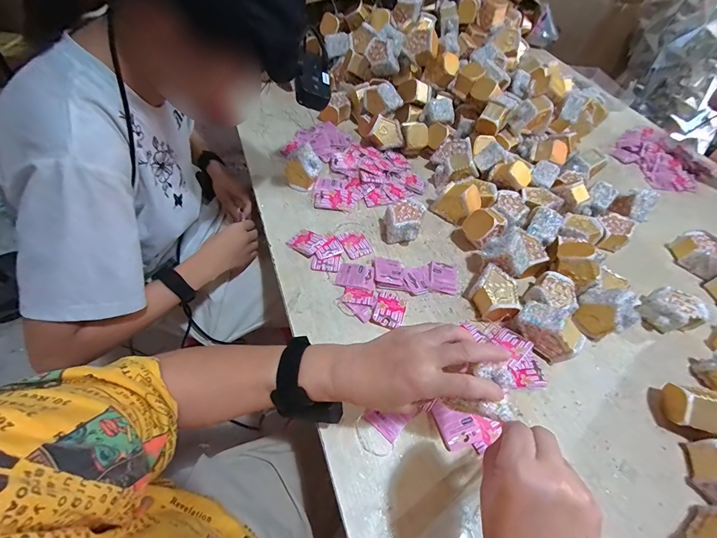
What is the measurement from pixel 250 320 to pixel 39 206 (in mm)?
368

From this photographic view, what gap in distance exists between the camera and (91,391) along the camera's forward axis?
0.245 meters

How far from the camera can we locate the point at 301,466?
558mm

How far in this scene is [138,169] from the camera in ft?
1.410

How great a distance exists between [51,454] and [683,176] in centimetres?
116.8

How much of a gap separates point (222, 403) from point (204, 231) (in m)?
0.452

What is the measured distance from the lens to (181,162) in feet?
1.959

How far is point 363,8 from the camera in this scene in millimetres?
815

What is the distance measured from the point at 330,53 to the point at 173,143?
471 millimetres

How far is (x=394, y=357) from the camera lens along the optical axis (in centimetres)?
30.1

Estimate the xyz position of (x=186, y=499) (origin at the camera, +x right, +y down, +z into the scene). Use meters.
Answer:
(-0.180, 0.242, 0.342)

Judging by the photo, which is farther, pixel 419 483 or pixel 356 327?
pixel 356 327

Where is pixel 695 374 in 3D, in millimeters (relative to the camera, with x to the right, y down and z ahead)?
(507, 159, 491)

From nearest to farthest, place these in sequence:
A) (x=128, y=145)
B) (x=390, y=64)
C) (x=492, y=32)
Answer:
(x=128, y=145)
(x=390, y=64)
(x=492, y=32)

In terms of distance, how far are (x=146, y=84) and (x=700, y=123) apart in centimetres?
224.1

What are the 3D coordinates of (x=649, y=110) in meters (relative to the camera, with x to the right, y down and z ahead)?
(1.422, -0.776, 1.592)

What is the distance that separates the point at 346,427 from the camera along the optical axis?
1.321 ft

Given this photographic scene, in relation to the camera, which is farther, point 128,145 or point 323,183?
point 323,183

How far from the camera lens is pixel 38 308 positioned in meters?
0.408

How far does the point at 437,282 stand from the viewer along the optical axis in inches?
21.02

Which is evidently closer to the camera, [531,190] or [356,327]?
[356,327]

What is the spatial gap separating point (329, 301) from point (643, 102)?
2.006 m

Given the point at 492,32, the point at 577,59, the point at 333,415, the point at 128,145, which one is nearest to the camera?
the point at 333,415
